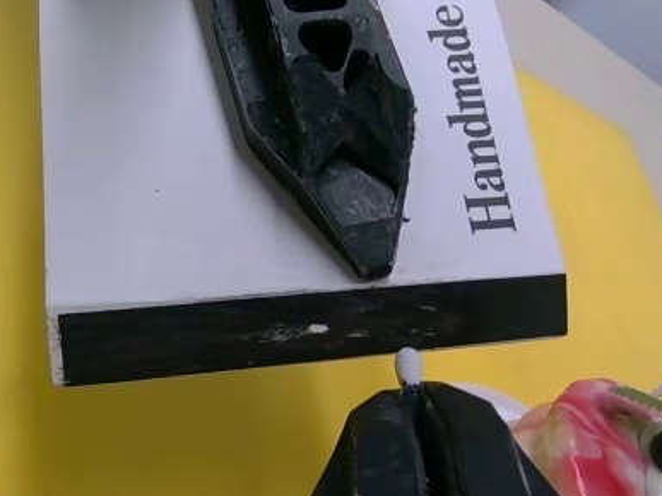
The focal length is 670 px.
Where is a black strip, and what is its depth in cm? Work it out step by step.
Pixel: (214, 336)
Edges: (62, 350), (565, 306)
Size in pixels = sqrt((565 - 62)^2 + (350 - 306)^2) = 505 px
Real size ≈ 8.4 cm
Depth = focal length * real size / size in pixels = 670 * 8.4 / 505 = 11.1 cm
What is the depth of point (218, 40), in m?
0.113
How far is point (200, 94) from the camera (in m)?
0.112
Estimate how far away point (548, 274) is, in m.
0.116
